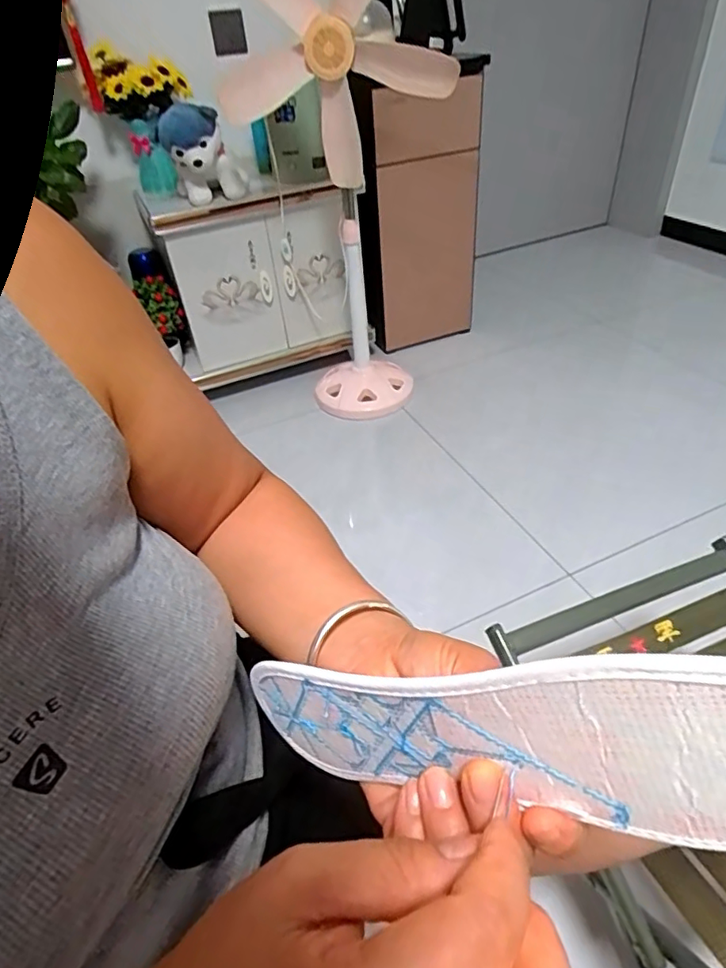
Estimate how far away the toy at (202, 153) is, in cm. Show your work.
Edges: (180, 100), (226, 198)
Actual size ~ 24.1 cm
Size in pixels = sqrt((226 - 180)**2 + (198 - 100)**2) = 108 px
Focal length ~ 560 px
Depth = focal length * actual size / size in pixels = 560 * 24.1 / 108 = 125.0 cm
